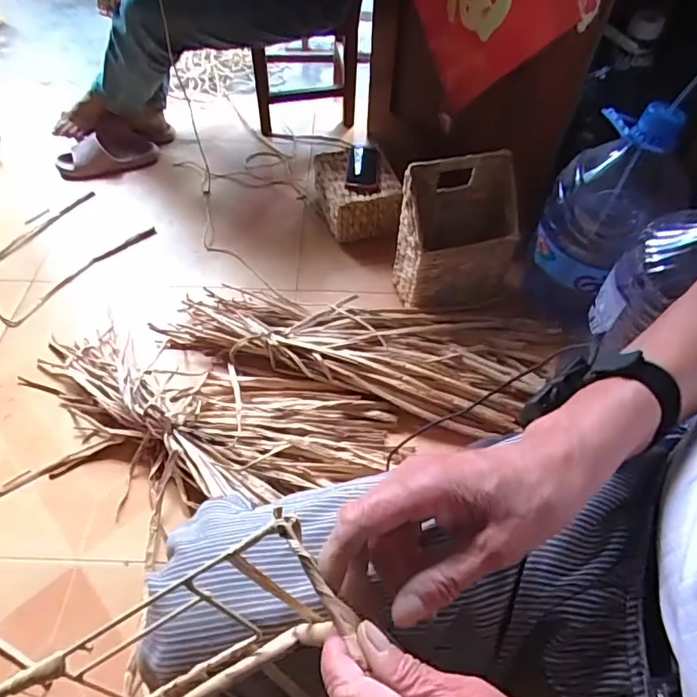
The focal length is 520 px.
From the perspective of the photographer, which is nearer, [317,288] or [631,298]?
[631,298]

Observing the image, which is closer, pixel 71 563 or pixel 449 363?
pixel 71 563

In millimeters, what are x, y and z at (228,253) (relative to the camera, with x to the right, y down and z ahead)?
(-289, -228, 1254)

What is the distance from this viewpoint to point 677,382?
0.34 metres

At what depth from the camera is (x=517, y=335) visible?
1.06 m

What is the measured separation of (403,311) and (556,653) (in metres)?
0.81

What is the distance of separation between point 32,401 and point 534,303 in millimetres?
1013

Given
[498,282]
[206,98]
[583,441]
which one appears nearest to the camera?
[583,441]

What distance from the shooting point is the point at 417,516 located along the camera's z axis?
285 mm

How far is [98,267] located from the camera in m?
1.21

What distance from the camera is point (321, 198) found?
4.263 ft

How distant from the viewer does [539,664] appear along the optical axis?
1.119ft

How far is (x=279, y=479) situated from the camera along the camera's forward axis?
2.837ft

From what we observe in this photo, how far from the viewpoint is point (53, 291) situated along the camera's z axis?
116.3cm

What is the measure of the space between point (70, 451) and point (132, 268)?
458 mm

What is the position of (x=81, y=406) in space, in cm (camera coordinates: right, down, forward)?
(-49.5, 10.8, 96.6)

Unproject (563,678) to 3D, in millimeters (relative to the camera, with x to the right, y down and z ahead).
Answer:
(136, 208, 328)

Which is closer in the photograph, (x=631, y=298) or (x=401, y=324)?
(x=631, y=298)

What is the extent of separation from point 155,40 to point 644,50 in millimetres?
1020

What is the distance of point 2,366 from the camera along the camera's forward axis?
103.3 cm

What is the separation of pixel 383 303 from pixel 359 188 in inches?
10.77

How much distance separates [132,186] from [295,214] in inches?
17.25

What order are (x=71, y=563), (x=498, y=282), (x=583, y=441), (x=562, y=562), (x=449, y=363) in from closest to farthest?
(x=583, y=441) → (x=562, y=562) → (x=71, y=563) → (x=449, y=363) → (x=498, y=282)
